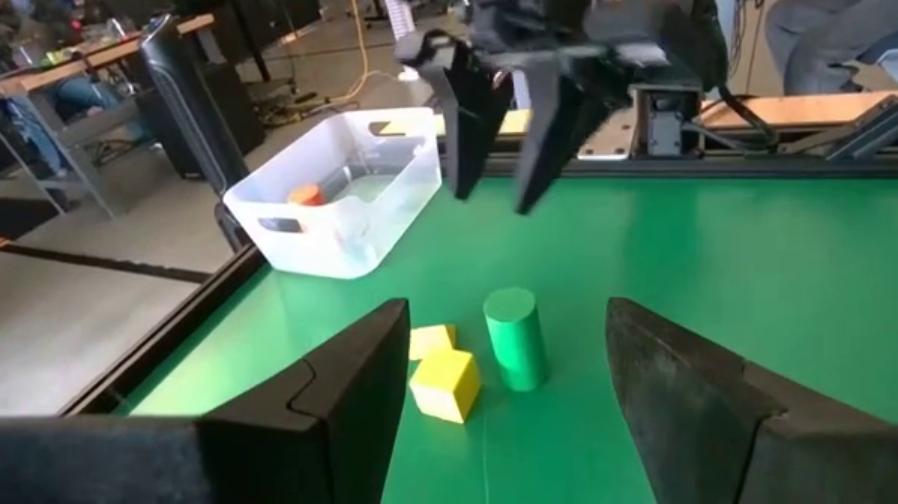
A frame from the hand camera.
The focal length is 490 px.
The small yellow block at (446, 383) lies ahead of the gripper tips, along the gripper axis, by 13.5 centimeters.
The green cylinder lies ahead of the gripper tips, along the gripper axis, by 14.3 centimeters.
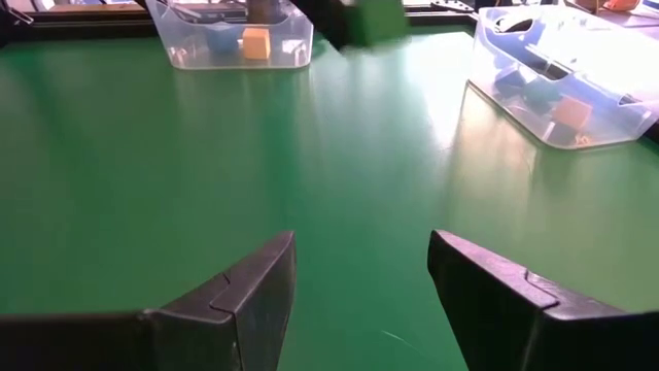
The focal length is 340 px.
The block at (254, 35) lies ahead of the gripper tips, along the gripper axis, by 36.3 centimeters.
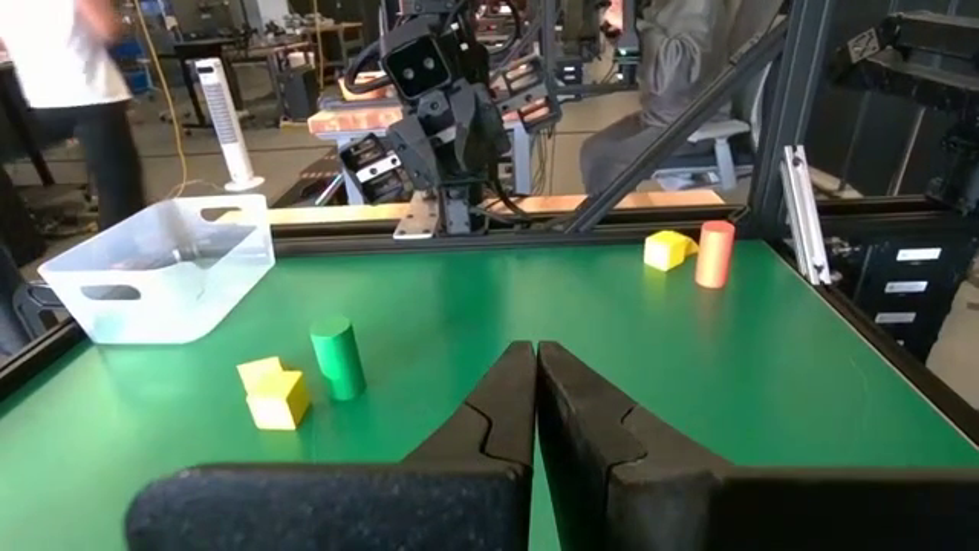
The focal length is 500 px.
The small yellow block at (280, 397) lies ahead of the gripper tips, along the gripper axis, by 19.9 centimeters.
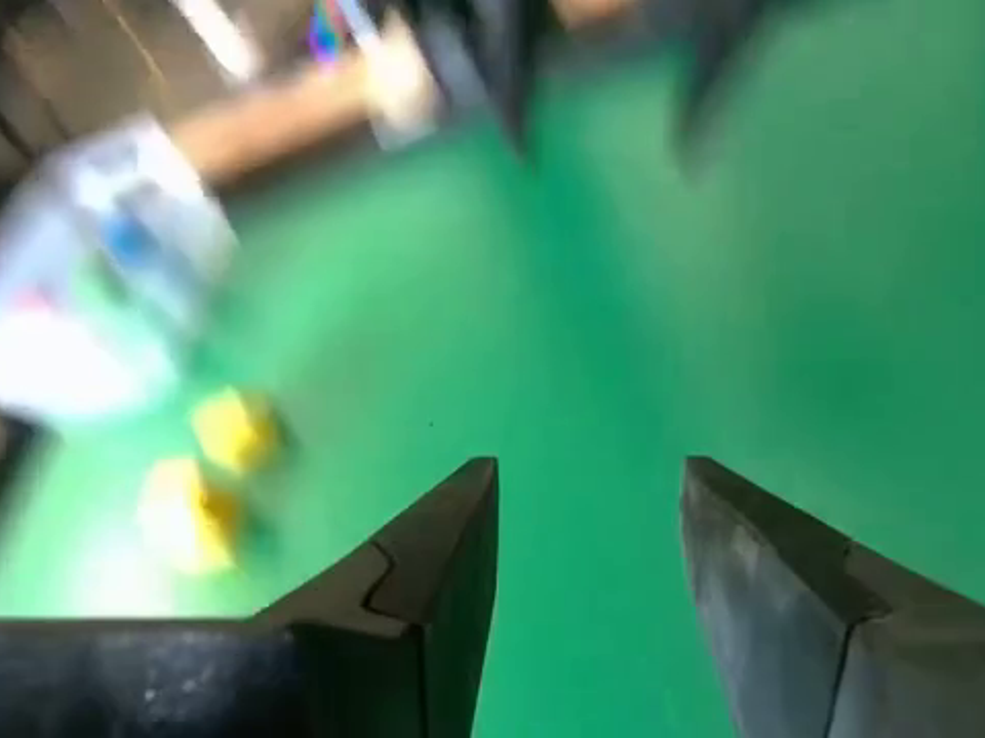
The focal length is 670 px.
The small yellow block at (232, 421) lies ahead of the gripper tips, along the gripper axis, by 23.7 centimeters.
